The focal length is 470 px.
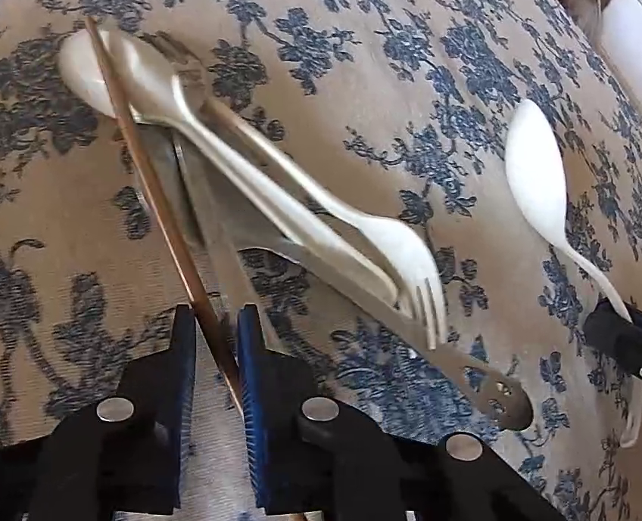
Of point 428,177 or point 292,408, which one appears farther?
point 428,177

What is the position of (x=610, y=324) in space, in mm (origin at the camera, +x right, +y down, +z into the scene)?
(135, 32, 184)

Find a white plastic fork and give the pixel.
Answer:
[399,249]

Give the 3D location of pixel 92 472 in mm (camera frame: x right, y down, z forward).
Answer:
(-32, 34, 60)

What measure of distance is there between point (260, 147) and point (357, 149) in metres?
0.047

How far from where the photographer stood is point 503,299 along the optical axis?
0.184 meters

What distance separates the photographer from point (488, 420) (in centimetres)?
16.2

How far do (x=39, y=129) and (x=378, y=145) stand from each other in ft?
0.433

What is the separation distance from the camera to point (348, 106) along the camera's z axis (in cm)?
19.1

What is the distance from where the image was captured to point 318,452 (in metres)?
0.077

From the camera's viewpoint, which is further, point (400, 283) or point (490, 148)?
point (490, 148)

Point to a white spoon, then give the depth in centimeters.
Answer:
(90, 71), 13.7 centimeters

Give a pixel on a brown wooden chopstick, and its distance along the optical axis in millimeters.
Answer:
[143, 173], 140 millimeters

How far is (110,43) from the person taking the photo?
13.6 centimetres

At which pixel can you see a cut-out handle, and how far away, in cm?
(498,392), 14.8 cm

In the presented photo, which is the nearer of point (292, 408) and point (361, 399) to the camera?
point (292, 408)

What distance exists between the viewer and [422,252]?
0.148 meters

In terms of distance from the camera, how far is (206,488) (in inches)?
4.68

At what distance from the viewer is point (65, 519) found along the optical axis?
0.164 ft

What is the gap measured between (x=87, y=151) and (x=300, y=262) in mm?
81

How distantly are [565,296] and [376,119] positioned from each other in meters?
0.120
